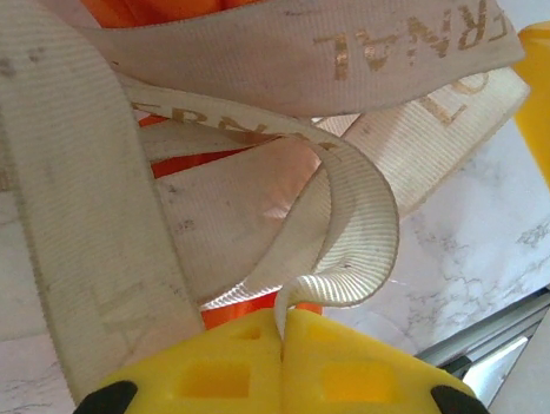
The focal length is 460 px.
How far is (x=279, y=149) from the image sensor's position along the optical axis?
0.333ft

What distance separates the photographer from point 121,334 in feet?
0.26

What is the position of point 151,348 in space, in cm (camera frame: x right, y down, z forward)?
(-2.2, 2.5, 8.4)

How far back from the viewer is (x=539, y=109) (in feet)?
0.36

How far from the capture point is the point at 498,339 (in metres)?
0.55

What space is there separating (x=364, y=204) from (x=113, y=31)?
5.9 cm

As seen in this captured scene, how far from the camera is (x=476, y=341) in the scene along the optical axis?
49.8 cm

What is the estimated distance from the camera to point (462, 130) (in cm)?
11.1

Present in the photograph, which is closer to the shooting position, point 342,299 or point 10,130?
point 10,130

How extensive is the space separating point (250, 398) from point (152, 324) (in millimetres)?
27

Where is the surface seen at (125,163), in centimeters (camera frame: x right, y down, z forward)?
(-2.5, -0.7, 7.6)

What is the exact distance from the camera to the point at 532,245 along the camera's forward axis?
44.9 cm

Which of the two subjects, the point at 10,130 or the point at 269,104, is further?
the point at 269,104

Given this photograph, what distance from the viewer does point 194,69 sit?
0.08 metres

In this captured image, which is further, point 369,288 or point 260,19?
point 369,288

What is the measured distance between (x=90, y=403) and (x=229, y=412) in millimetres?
19

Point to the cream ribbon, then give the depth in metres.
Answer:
(303, 34), 0.081 metres
